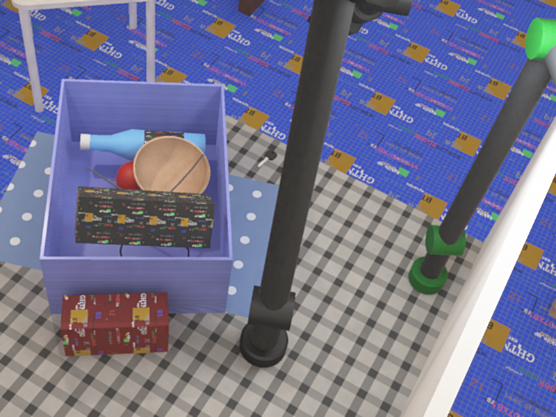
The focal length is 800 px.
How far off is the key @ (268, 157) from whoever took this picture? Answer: 1.65 metres
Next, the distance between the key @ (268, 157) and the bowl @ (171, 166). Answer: 0.23 metres
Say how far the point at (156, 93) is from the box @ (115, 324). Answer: 0.47 metres
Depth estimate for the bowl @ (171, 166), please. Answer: 1.51 metres
